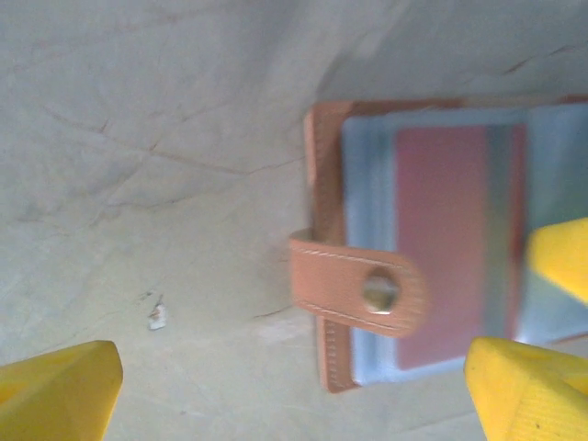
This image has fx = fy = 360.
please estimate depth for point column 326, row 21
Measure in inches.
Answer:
I'd estimate 4.6 in.
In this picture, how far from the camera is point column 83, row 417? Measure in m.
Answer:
The depth is 0.078 m.
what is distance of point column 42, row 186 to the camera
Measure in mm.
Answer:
104 mm, roughly.
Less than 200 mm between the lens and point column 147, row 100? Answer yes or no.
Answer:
Yes
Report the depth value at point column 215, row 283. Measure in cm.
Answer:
I'd estimate 12.1 cm.
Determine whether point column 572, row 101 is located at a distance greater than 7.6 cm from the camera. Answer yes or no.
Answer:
Yes
